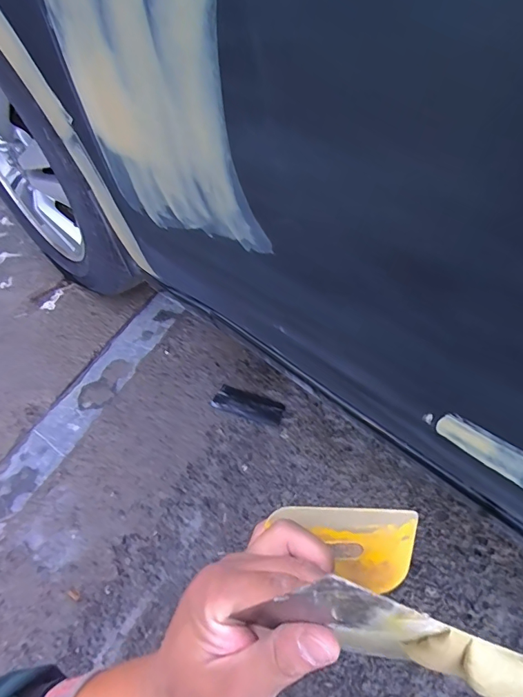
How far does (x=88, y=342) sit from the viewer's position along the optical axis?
98.8 cm

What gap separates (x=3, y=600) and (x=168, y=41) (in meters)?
0.779

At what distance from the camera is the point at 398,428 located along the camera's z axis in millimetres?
480

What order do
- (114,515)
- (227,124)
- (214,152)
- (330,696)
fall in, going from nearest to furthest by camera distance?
(227,124), (214,152), (330,696), (114,515)

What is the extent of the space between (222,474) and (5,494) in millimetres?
391

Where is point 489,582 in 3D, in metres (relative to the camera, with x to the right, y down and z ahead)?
(0.338, 0.346, 0.647)

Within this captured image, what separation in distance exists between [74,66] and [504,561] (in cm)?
86.7

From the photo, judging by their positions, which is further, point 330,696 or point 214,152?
point 330,696

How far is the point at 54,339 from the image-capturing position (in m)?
1.005

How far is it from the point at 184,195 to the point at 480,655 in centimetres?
44.5

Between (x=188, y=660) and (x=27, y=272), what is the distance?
118.9 cm

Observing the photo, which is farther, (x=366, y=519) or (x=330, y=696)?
(x=330, y=696)

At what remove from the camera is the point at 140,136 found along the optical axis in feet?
1.506

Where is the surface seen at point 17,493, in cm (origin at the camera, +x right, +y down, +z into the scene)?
(-43.5, 25.8, 78.0)

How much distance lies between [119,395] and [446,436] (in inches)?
27.73

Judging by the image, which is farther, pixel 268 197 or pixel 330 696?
pixel 330 696

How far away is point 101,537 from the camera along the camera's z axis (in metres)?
0.717

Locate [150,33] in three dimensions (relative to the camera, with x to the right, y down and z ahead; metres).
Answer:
(-0.089, -0.255, 0.353)

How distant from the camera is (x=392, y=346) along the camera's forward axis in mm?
401

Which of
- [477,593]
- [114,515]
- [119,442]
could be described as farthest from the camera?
[119,442]

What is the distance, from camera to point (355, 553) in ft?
0.960

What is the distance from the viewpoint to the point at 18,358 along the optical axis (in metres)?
0.969

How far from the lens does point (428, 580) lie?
66.1 centimetres
